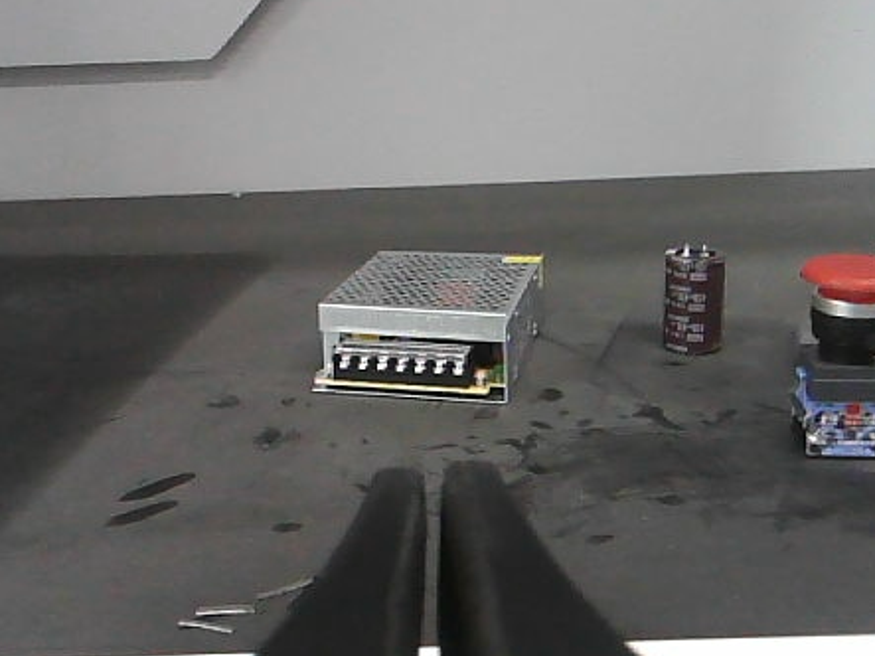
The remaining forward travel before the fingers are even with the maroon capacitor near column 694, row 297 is 36.1 cm.
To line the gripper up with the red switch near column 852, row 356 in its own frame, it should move 16.8 cm right and 9.6 cm down.
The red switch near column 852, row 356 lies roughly 31.2 cm from the fingertips.
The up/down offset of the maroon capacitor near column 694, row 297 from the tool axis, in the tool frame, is 11.8 cm down.
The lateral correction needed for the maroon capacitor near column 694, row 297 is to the right.
